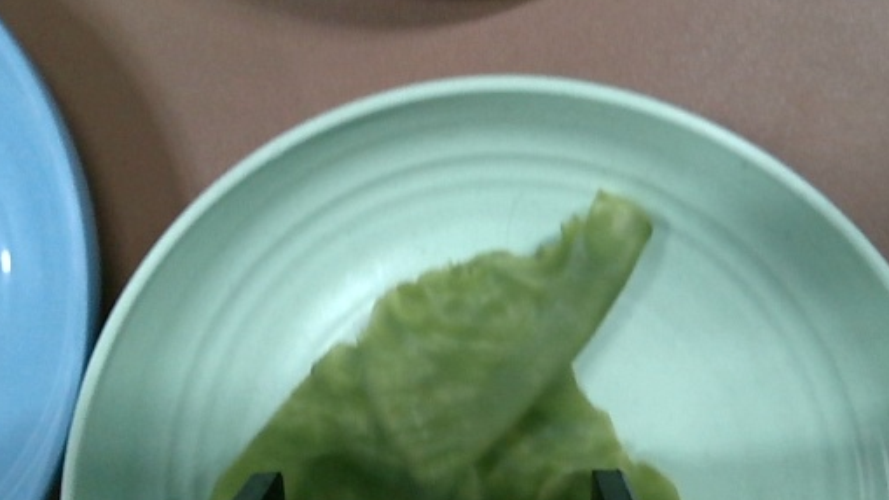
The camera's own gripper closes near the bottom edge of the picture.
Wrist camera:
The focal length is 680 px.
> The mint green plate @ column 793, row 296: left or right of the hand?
Right
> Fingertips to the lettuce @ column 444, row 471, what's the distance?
Roughly 0.018 m
